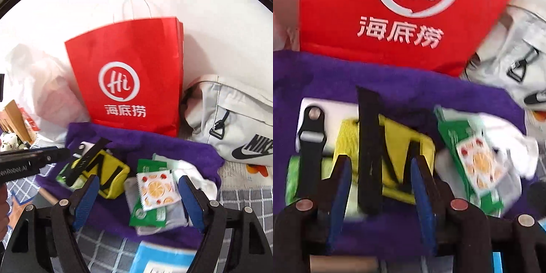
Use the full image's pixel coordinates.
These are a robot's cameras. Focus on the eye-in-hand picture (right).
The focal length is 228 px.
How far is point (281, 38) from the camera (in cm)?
24.9
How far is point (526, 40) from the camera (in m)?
0.281
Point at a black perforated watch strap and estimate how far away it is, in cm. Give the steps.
Pixel: (367, 143)
Endpoints: (358, 151), (381, 150)
Size in the image = sqrt((381 - 358)^2 + (151 - 150)^2) = 23 px
Real size ≈ 1.9 cm
Depth = focal length * real size / size in the image = 228 * 1.9 / 23 = 18.8 cm
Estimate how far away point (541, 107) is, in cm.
36.5
